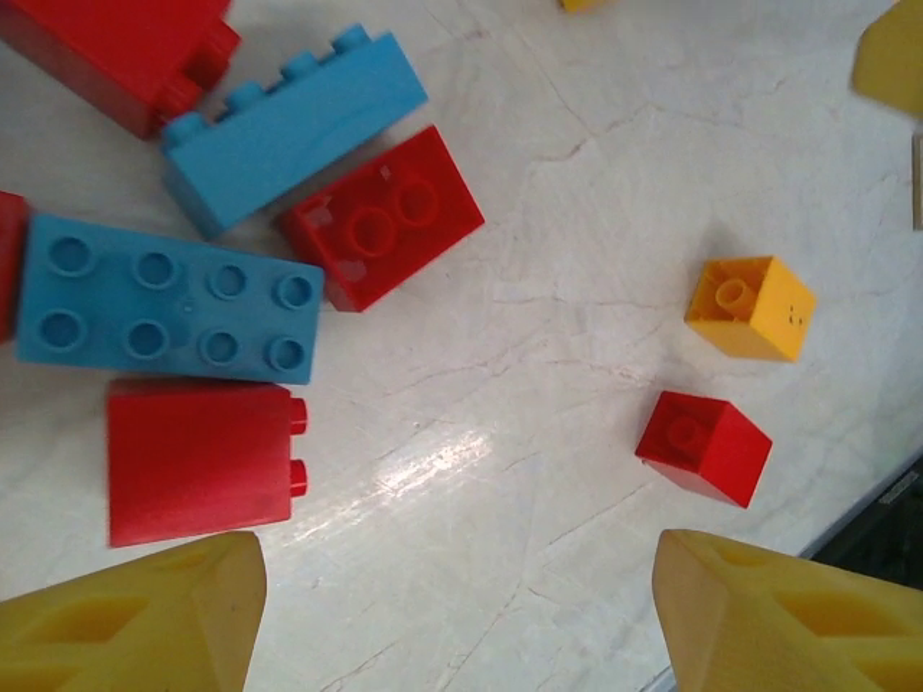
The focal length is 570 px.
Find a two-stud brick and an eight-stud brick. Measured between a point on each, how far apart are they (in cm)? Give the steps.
Two-stud brick: at (382, 234), depth ≈ 15.5 cm
Eight-stud brick: at (165, 300), depth ≈ 13.0 cm
Offset in the image plane ≈ 5.1 cm
Depth offset = 15.5 − 13.0 = 2.5 cm
Straight-line distance = √(offset in the image plane² + depth offset²) = √(5.1² + 2.5²) = 5.7 cm
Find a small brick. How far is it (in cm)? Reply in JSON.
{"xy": [750, 306], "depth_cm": 23.4}
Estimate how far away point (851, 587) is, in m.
0.069
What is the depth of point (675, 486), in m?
0.255
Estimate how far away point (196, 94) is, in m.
0.125
